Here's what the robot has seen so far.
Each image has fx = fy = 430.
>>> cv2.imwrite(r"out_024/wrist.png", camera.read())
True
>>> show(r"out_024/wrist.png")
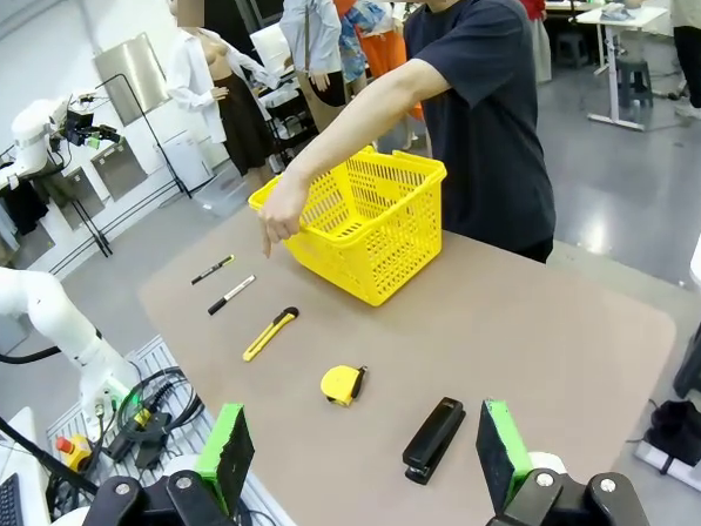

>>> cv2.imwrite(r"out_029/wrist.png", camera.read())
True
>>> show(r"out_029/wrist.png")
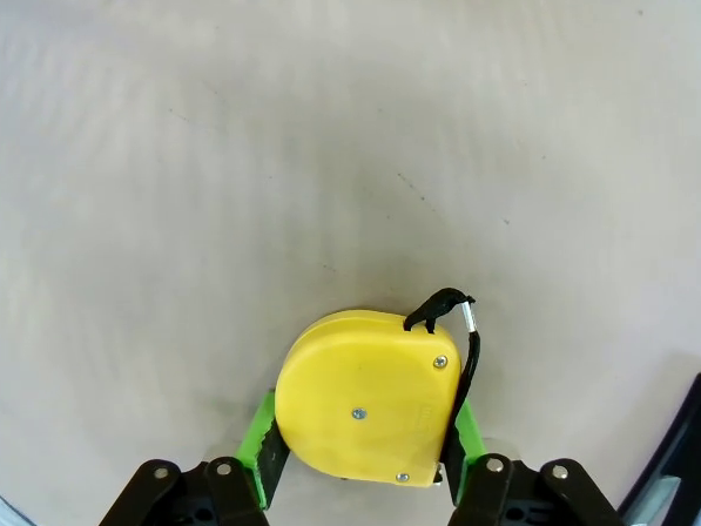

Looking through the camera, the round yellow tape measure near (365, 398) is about 0.1 meters away.
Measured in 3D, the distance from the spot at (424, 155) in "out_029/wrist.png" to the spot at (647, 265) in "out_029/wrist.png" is 0.1 meters.
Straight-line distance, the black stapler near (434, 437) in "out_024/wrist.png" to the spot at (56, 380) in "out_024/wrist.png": 3.1 meters.
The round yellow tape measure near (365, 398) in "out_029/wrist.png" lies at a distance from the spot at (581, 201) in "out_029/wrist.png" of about 0.1 meters.
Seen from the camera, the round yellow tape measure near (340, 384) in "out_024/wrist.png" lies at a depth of 0.6 meters.
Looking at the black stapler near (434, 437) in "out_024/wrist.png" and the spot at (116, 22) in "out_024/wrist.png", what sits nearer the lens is the black stapler near (434, 437) in "out_024/wrist.png".
